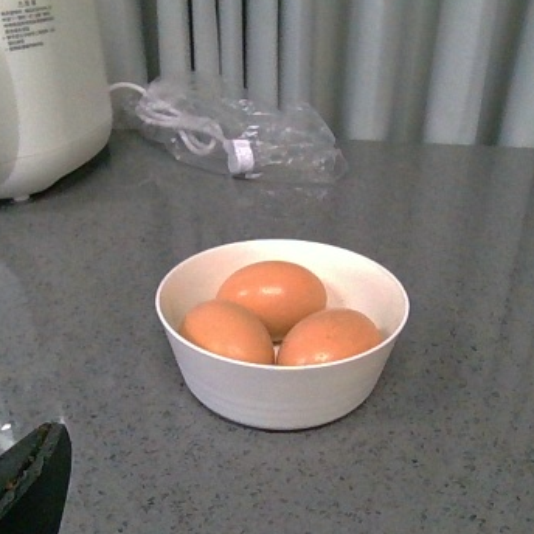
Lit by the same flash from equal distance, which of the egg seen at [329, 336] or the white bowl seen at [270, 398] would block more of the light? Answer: the white bowl
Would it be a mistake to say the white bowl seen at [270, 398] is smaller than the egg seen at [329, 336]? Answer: yes
